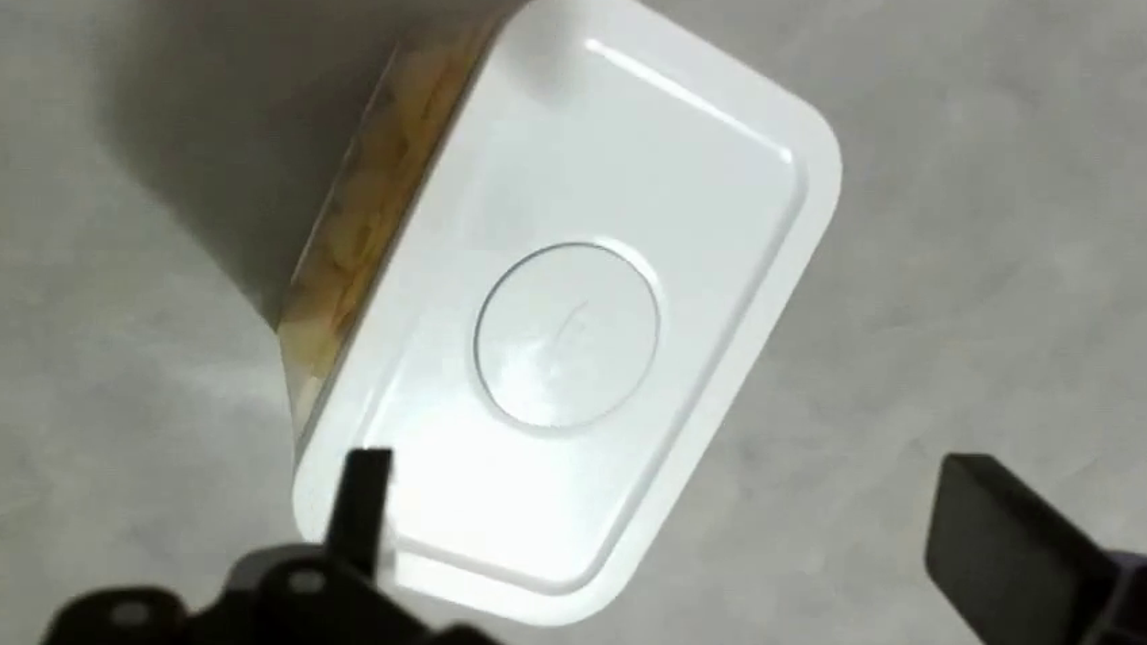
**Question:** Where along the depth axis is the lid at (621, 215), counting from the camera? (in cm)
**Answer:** 25.1 cm

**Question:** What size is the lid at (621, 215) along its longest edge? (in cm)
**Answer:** 16.2 cm

